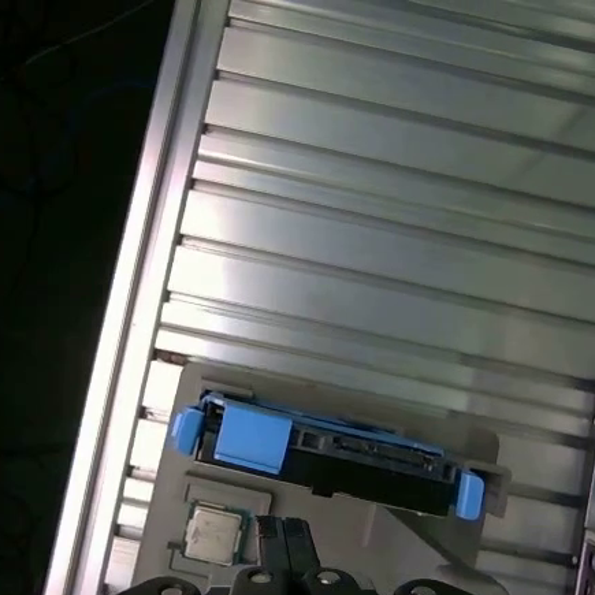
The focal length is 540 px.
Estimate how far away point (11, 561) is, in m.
1.143
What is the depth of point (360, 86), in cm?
37.5
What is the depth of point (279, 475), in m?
0.207
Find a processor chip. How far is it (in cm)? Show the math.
Position in the image: (212, 536)
Endpoints: (186, 529), (239, 540)
Size in pixels = sqrt((239 - 186)^2 + (540 - 529)^2) = 54 px
Physical size: about 3.4 cm
Distance = focal length * physical size / size in pixels = 540 * 3.4 / 54 = 34.0 cm
